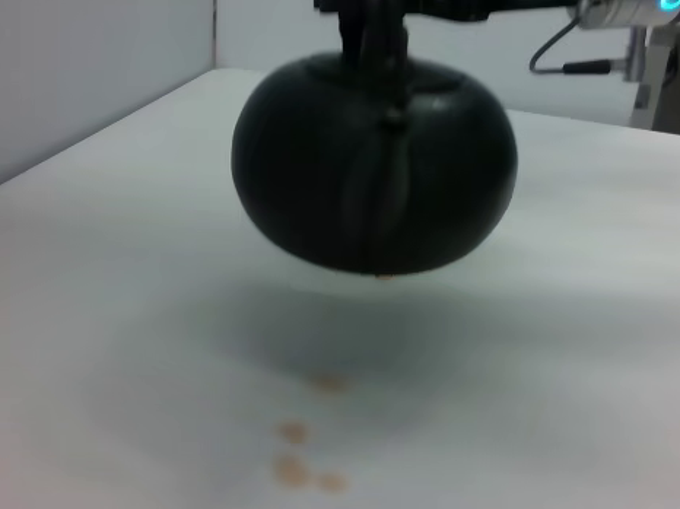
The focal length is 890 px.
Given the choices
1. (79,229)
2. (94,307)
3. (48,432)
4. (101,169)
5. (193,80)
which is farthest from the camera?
(193,80)

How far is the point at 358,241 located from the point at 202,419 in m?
0.109

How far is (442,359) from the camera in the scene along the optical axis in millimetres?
446

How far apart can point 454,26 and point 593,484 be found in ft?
1.740

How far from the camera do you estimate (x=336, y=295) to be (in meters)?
0.494

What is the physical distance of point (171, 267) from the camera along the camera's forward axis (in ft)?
1.671

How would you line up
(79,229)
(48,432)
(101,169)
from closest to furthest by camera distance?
(48,432), (79,229), (101,169)

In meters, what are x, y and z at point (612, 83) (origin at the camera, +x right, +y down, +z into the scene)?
(0.237, -0.150, 0.798)

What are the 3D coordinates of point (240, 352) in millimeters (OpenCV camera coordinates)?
(-49, 49, 438)

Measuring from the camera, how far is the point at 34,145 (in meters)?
0.628

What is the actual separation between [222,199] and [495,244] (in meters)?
0.183

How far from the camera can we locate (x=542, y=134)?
30.15 inches

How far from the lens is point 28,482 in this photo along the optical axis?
13.61 inches

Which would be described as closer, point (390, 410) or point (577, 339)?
point (390, 410)

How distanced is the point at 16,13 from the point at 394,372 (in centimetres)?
35.5

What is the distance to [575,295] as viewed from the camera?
51.7cm

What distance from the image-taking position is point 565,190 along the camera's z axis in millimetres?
657

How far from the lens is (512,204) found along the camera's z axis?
0.624 meters

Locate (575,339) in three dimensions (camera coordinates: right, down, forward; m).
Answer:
(0.122, 0.044, 0.474)

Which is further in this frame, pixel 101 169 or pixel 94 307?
pixel 101 169

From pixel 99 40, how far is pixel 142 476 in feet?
1.400

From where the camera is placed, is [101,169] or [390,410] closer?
[390,410]

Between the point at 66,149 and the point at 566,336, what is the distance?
39.2 cm
